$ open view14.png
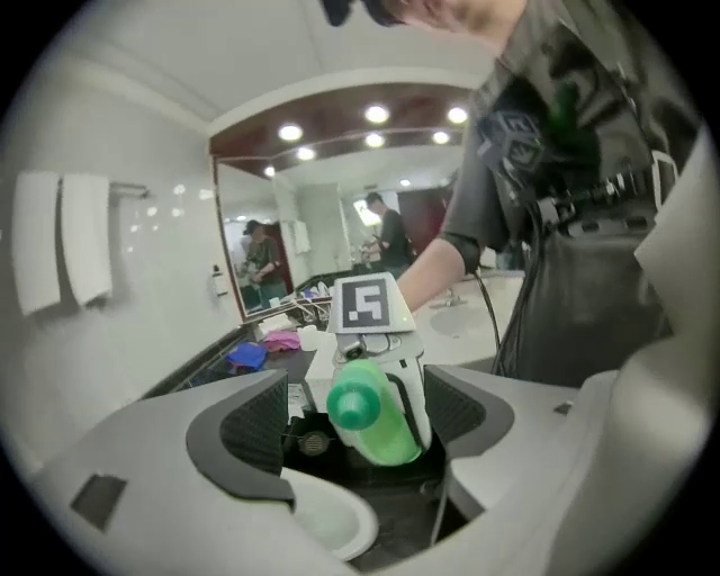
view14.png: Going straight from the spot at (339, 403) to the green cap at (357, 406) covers 0.9 cm.
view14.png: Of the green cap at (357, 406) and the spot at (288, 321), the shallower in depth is the green cap at (357, 406).
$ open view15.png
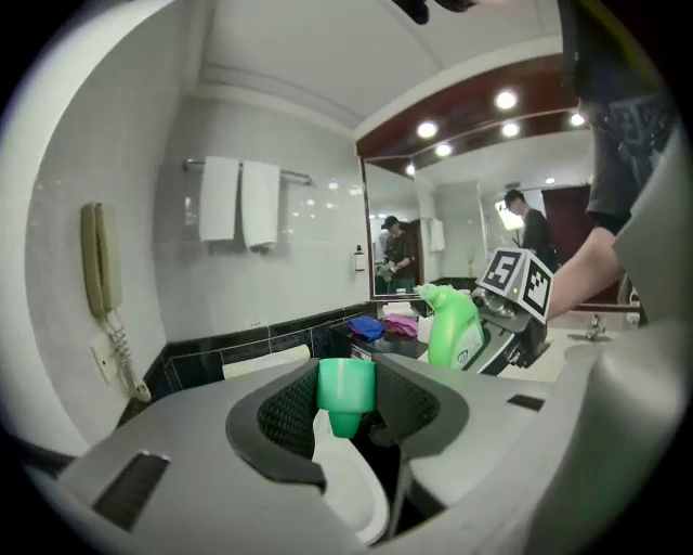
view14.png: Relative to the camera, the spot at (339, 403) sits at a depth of 7.5 cm.
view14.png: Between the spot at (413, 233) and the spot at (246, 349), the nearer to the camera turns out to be the spot at (246, 349).
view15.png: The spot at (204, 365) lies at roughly 53.5 cm from the camera.
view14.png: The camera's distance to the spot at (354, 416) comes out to 7.0 cm.
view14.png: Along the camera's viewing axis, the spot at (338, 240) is 244.4 cm out.
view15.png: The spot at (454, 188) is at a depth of 181.6 cm.
